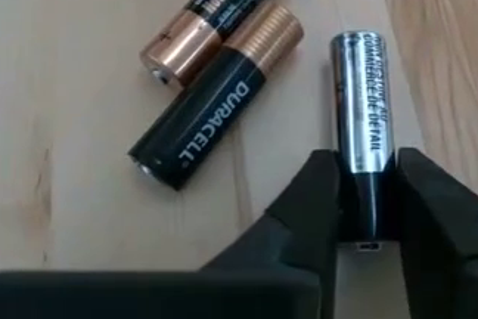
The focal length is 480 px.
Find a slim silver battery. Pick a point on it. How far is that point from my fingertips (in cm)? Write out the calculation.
Where the fingertips would meet: pixel (357, 174), depth ≈ 10.9 cm
Slim silver battery: pixel (359, 53), depth ≈ 10.7 cm
Forward = object depth − fingertip depth = 10.7 − 10.9 = -0.2 cm
Right of the fingertips ≈ 0.0 cm
Down from the fingertips ≈ -2.7 cm
Total distance = √(forward² + right² + down²) = √((-0.2)² + 0.0² + (-2.7)²) = 2.7 cm
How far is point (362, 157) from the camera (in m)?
0.099
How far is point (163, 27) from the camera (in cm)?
11.9
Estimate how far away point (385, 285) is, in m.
0.101
